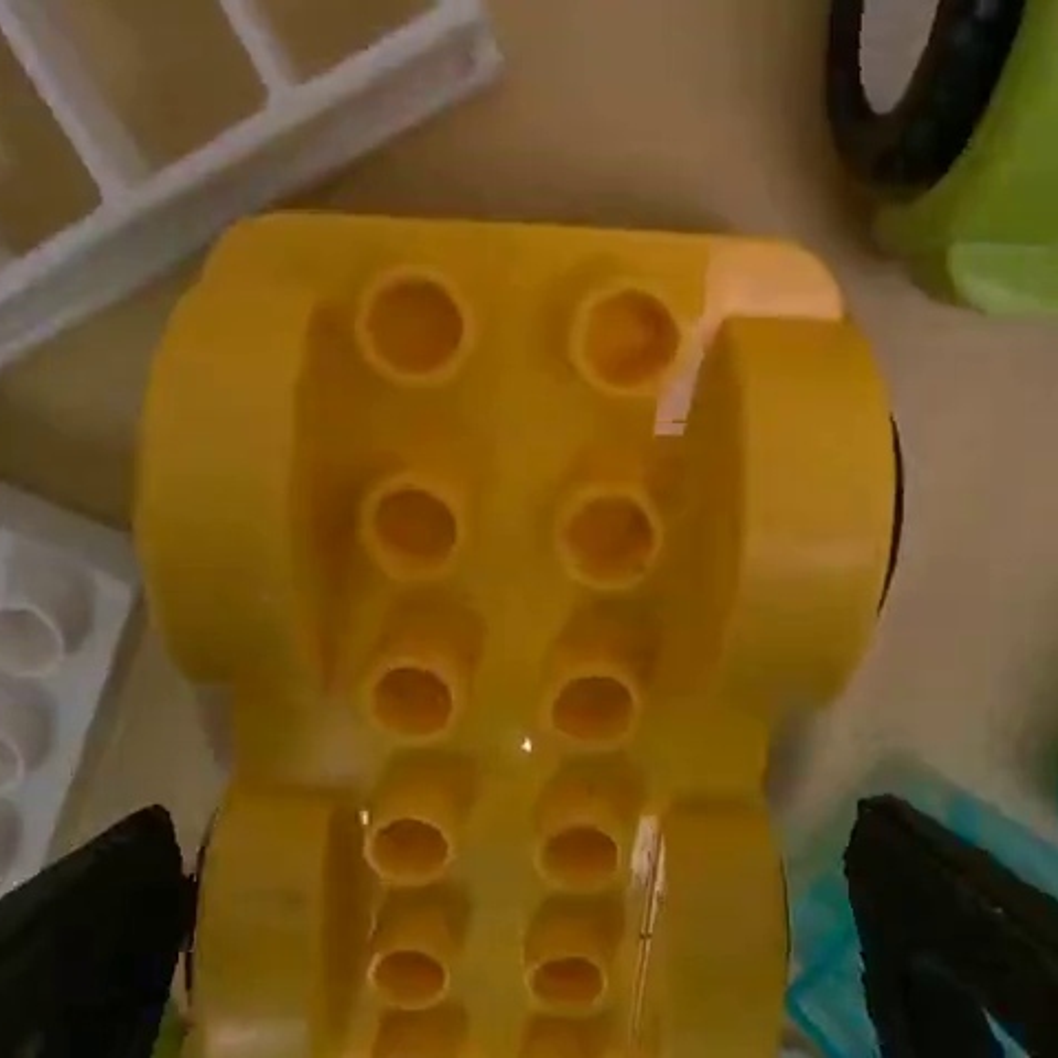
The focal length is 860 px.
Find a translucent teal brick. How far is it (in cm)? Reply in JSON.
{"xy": [832, 986], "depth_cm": 11.3}
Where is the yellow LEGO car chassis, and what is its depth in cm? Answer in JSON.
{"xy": [497, 554], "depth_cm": 7.5}
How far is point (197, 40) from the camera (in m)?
0.08
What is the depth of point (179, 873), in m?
0.09
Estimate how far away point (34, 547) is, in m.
0.09
